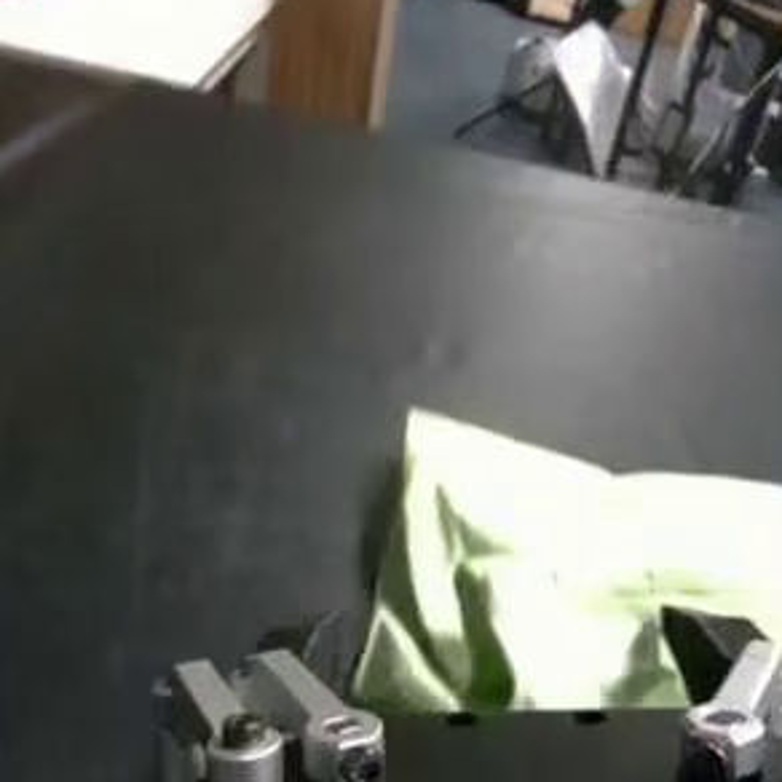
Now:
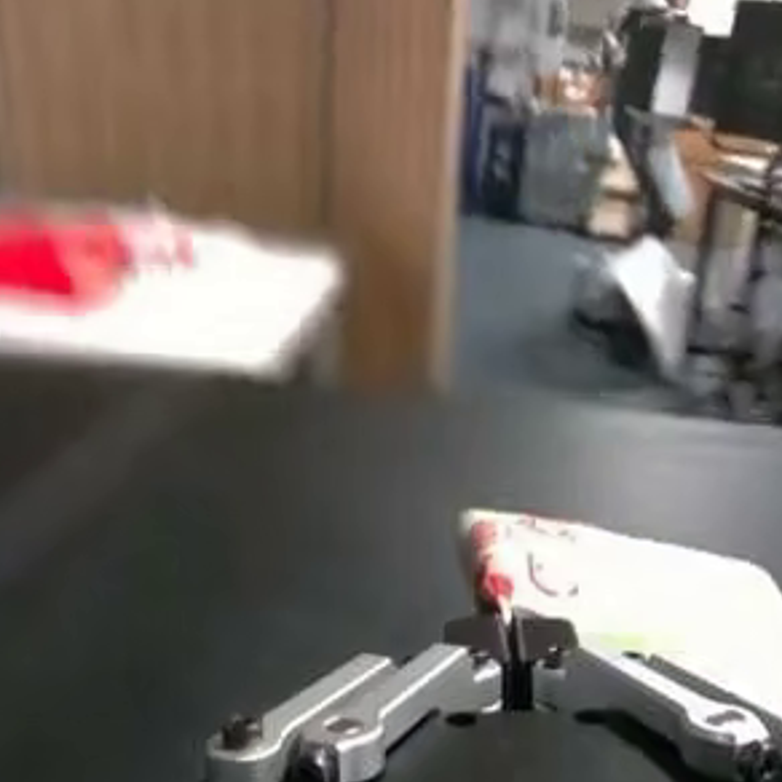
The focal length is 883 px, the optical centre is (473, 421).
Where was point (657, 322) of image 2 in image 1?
[591, 115]
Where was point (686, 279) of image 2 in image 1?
[625, 75]
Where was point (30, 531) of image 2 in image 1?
out of view
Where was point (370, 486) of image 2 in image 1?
[312, 212]
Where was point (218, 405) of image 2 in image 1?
[141, 114]
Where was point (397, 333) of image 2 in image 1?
[329, 80]
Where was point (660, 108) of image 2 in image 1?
out of view
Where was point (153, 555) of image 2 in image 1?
[77, 255]
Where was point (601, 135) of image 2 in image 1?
out of view
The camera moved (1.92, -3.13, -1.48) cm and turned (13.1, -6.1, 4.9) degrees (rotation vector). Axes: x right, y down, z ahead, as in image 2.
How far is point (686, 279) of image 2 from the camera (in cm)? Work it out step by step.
Same point in image 1: (625, 75)
Lens distortion: small
Without the rotation = (625, 75) rotated by (-13.1, 6.1, -4.9) degrees = (691, 272)
Shift in y = 272 - 279 = -7 px, too small to triangulate
Estimated depth ≈ 355.9 cm
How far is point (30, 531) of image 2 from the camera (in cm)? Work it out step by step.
Same point in image 1: out of view, so can't triangulate
Estimated depth ≈ 41.1 cm
